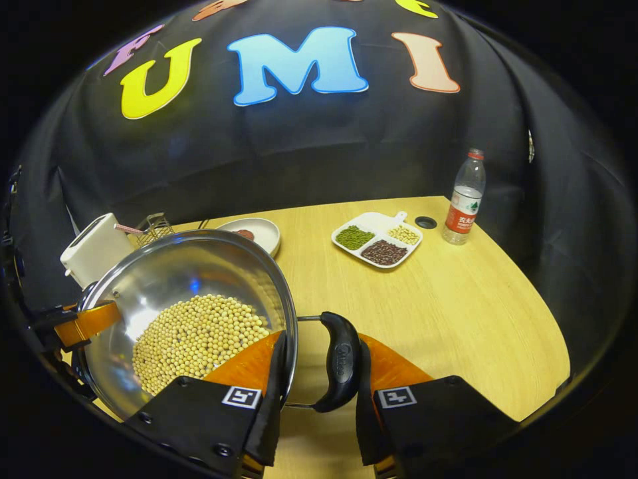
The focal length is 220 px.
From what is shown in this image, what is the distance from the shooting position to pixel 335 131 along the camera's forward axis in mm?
503

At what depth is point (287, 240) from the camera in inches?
18.95

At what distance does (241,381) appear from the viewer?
72mm

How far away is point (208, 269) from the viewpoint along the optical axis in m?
0.221

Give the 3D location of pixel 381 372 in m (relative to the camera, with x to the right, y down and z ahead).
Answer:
(0.030, 0.072, 0.081)

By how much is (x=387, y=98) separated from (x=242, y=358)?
2.138 ft

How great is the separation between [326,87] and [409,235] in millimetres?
471

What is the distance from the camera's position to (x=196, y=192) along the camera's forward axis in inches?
23.50

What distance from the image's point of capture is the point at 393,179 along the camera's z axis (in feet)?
1.946

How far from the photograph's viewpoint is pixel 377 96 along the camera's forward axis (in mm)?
435

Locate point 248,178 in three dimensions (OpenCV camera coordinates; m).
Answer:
(-0.207, -0.204, 0.580)

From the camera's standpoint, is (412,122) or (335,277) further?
(412,122)

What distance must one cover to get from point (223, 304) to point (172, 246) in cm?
10.1

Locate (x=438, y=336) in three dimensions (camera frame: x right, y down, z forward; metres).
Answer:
(0.171, 0.154, 0.239)

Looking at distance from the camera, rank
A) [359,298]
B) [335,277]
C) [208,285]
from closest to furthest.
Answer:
[208,285], [359,298], [335,277]

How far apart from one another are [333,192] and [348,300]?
0.398 meters

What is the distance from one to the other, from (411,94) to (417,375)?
0.669m

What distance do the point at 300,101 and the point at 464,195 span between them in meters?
0.464

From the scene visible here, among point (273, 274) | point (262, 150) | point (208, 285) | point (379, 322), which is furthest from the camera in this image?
point (262, 150)

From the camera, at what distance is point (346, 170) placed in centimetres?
57.5

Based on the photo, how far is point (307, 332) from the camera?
0.917ft

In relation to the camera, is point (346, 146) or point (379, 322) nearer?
point (379, 322)
